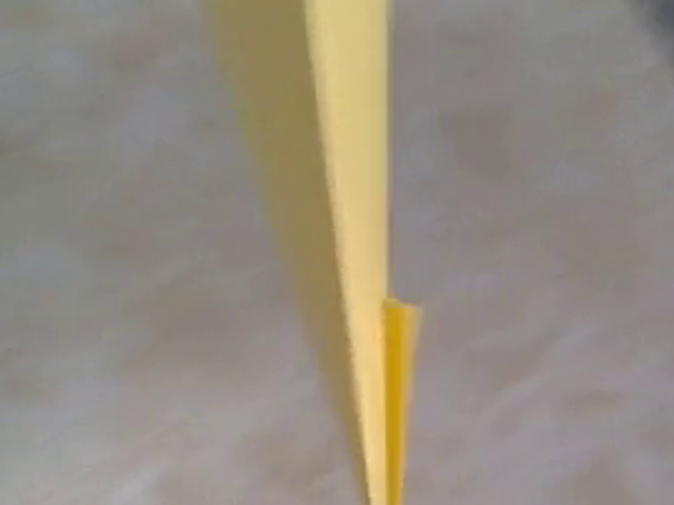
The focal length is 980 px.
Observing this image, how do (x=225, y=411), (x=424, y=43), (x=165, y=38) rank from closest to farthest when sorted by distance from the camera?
(x=225, y=411), (x=165, y=38), (x=424, y=43)

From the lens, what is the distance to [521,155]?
1.813 feet

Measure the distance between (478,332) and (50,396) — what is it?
0.207 m

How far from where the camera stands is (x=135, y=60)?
453mm

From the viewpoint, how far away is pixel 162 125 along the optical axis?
17.36 inches

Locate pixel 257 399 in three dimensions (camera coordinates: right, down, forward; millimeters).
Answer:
(-32, 59, 391)

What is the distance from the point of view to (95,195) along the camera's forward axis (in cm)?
40.6

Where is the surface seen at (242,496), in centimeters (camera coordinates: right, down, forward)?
(-3.6, 9.3, 36.6)

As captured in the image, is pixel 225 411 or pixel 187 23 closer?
pixel 225 411

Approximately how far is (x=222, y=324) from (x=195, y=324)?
0.012 metres

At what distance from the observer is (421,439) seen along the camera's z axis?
0.421 meters

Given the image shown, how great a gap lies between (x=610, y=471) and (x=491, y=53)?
0.848ft

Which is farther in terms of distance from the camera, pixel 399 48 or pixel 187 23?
pixel 399 48

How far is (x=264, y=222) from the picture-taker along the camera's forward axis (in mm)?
440

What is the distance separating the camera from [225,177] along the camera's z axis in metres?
0.442

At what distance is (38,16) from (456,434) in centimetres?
25.7

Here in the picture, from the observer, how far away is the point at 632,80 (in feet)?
2.131

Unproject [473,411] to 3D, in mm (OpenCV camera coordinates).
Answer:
(63, 73, 442)

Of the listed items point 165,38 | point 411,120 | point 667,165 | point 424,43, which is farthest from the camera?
point 667,165

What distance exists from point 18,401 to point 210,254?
4.17 inches

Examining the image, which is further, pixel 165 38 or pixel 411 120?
pixel 411 120

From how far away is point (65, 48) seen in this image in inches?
17.21

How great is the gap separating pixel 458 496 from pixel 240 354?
113mm
